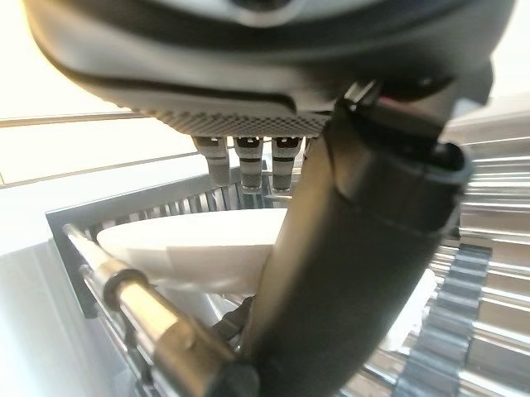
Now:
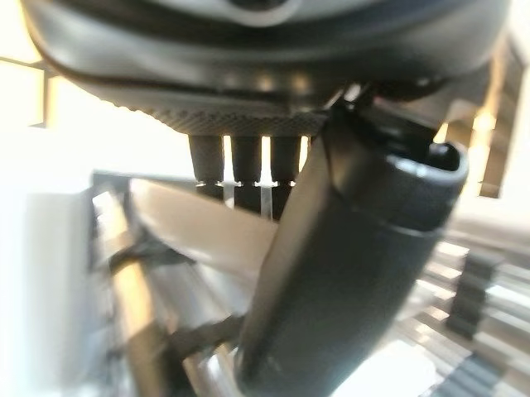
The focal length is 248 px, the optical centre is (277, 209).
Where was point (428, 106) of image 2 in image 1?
on the gripper
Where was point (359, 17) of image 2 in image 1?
on the gripper
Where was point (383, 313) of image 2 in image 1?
on the gripper
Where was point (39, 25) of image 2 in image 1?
on the gripper
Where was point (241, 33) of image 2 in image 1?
on the gripper
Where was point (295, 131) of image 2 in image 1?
on the gripper
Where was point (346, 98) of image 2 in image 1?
on the gripper
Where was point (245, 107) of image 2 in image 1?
on the gripper
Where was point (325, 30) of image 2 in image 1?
on the gripper
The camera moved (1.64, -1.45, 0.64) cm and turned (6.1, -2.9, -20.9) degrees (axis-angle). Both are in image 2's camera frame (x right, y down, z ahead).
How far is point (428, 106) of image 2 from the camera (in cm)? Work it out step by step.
Match in image 1: it moves with the camera, so can't triangulate
Depth by eye ≈ 5.3 cm
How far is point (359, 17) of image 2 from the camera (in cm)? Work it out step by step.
Match in image 1: it moves with the camera, so can't triangulate
Depth by eye ≈ 4.2 cm
